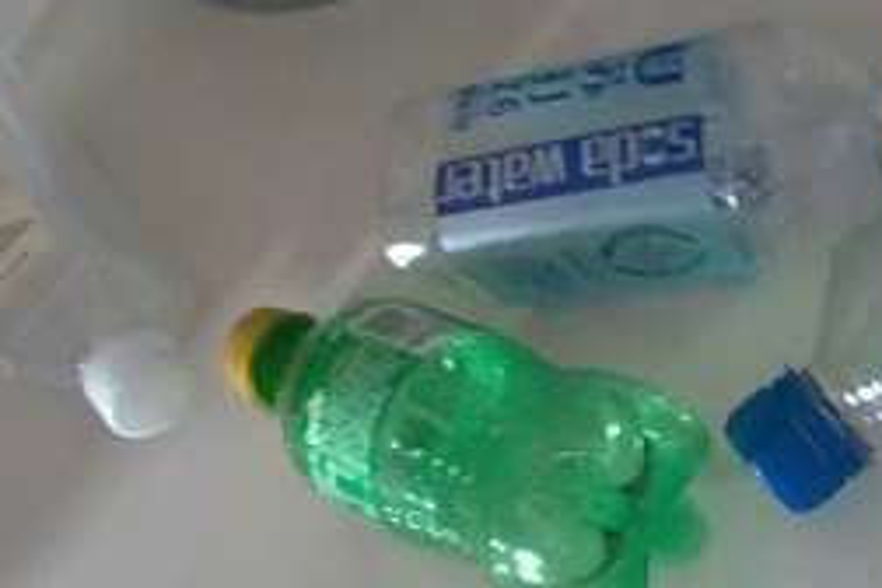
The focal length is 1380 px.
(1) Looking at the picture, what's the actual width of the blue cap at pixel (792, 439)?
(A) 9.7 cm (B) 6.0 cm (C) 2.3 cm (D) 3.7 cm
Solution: (C) 2.3 cm
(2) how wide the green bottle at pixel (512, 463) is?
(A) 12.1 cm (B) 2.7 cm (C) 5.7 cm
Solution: (C) 5.7 cm
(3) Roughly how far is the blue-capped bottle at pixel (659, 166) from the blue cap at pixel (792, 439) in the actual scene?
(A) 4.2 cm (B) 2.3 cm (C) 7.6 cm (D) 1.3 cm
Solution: (C) 7.6 cm
